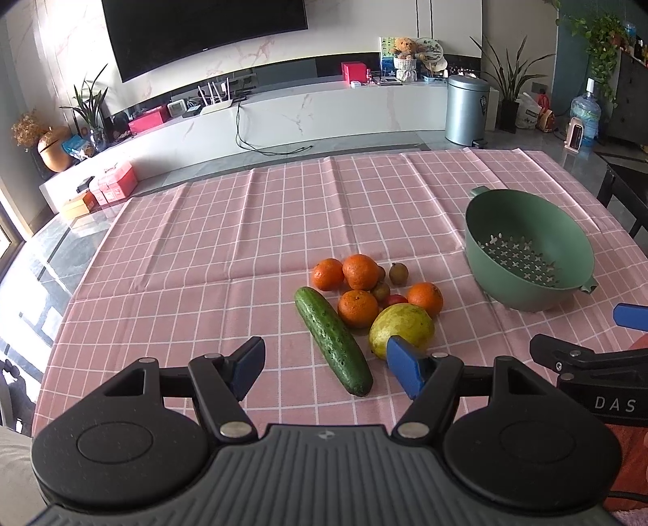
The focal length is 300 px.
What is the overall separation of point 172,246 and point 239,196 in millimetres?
171

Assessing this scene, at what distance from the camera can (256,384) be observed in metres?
0.32

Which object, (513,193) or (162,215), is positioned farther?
(162,215)

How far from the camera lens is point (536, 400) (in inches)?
2.43

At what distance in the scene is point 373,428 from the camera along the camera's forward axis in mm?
62

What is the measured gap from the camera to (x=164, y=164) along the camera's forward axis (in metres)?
1.67

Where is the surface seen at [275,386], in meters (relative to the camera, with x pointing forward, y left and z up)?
(0.312, 0.054, -0.126)

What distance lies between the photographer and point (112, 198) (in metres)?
1.57

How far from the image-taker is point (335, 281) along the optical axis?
375mm

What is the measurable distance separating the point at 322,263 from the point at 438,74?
1848 mm

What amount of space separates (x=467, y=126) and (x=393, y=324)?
162.4 cm

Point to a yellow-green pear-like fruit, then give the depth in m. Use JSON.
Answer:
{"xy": [401, 326], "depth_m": 0.282}

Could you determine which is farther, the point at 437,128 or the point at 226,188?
the point at 437,128

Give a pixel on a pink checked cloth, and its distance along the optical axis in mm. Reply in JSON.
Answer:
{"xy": [243, 242], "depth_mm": 484}

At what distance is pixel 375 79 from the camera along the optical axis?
1.57 m

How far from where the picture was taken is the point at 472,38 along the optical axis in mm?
1402

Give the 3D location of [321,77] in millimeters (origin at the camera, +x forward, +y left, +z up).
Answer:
(1672, 21, 1247)

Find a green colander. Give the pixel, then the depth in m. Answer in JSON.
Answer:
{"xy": [525, 251], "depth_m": 0.399}

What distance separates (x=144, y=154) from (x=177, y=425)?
6.736ft

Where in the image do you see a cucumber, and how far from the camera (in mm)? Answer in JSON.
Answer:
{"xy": [332, 340], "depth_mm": 307}

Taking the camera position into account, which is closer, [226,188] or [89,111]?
[226,188]
